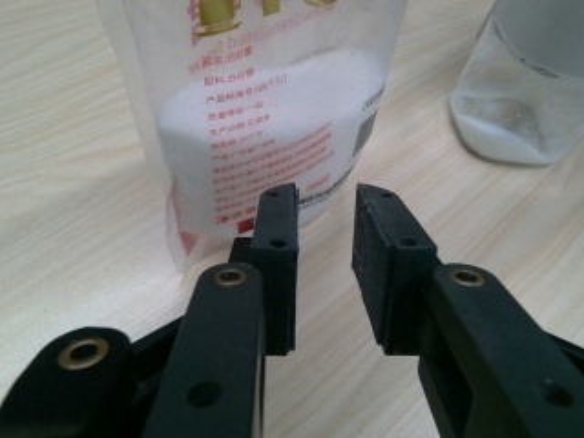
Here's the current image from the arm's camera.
1. farther from camera: the point at x=79, y=303 than the point at x=39, y=70? (Y/N)
N
2. What distance is the point at x=340, y=312 from the camera at, in centimetres? Number only.
18.4
3. What's the camera-distance offset of the point at x=433, y=53 beyond the point at x=378, y=364, in centimetres? Number only.
14.6
4. What's the z-distance of the point at x=179, y=165 from the camera, in centimetres? Number only.
13.0
5. At what distance from the camera does the point at x=409, y=205 appear, in centimetres? Number only.
22.5
6. Give an estimate of the distance between the point at x=39, y=70 and the point at x=433, y=53. Use centimetres. Number only.
28.7
